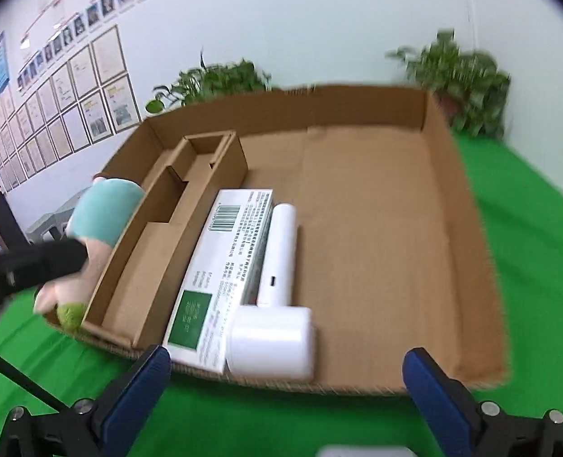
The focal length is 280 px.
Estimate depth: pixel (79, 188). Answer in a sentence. The estimated depth of pixel (79, 188) from the camera is 1605mm.
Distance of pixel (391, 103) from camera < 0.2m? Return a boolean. False
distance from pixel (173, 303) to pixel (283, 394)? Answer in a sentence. The 3D distance between pixel (173, 303) and pixel (283, 394) comes to 117mm.
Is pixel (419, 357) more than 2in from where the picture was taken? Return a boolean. True
